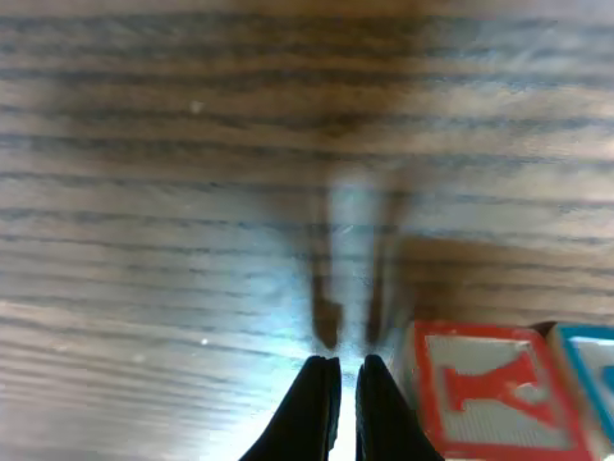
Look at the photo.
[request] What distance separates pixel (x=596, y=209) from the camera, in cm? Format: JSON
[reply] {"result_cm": 6.9}
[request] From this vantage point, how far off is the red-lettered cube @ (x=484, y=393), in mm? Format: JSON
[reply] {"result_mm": 75}
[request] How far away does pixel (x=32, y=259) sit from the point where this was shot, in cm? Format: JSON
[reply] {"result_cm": 8.8}
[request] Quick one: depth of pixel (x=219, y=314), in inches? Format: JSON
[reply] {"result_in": 3.7}
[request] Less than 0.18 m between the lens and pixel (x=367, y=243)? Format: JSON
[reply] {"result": true}
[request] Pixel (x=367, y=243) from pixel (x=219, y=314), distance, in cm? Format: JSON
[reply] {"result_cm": 3.8}
